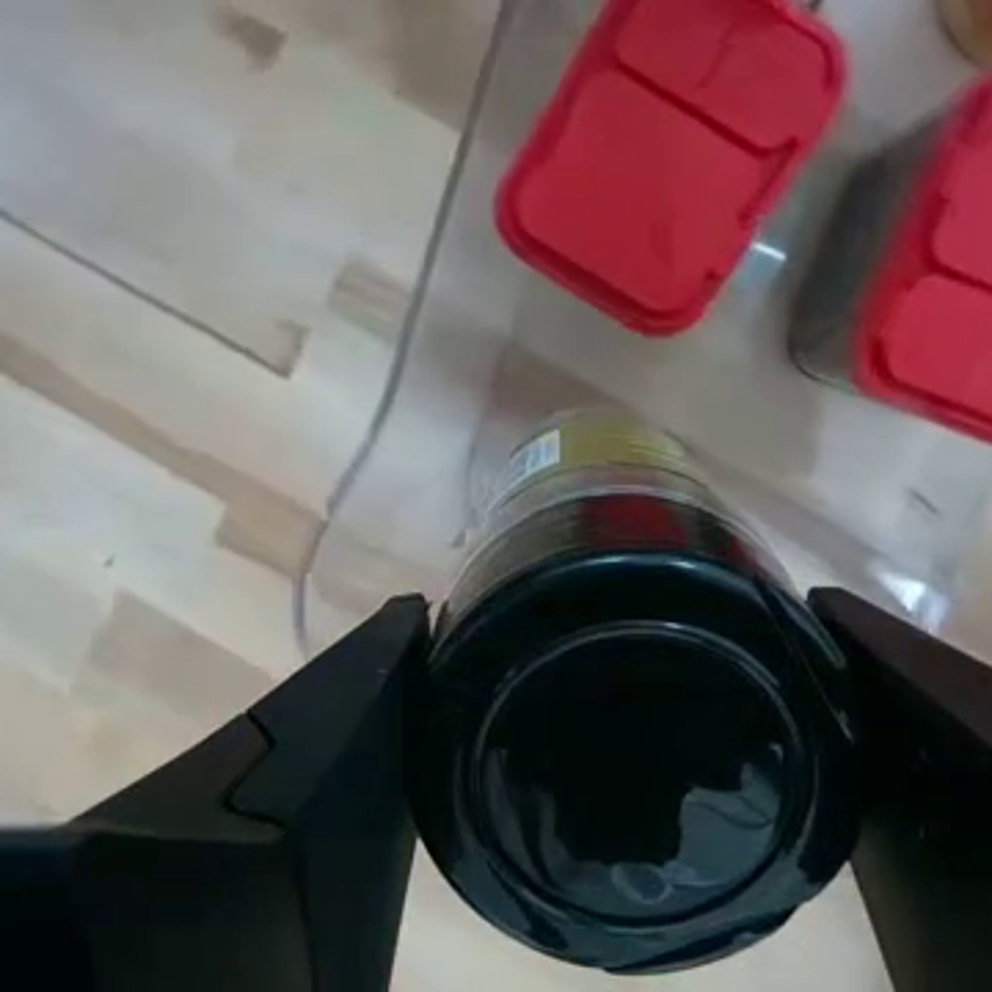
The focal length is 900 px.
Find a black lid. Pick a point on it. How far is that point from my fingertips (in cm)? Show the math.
Where the fingertips would meet: pixel (635, 647), depth ≈ 10.9 cm
Black lid: pixel (637, 775), depth ≈ 8.5 cm
Ahead = object depth - fingertip depth = 8.5 - 10.9 = -2.4 cm
Right of the fingertips ≈ -0.2 cm
Down from the fingertips ≈ 0.8 cm
Straight-line distance = sqrt(ahead^2 + right^2 + down^2) = sqrt((-2.4)^2 + (-0.2)^2 + 0.8^2) = 2.5 cm
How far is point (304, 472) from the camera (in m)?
0.275
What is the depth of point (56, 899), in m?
0.036
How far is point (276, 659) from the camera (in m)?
0.287
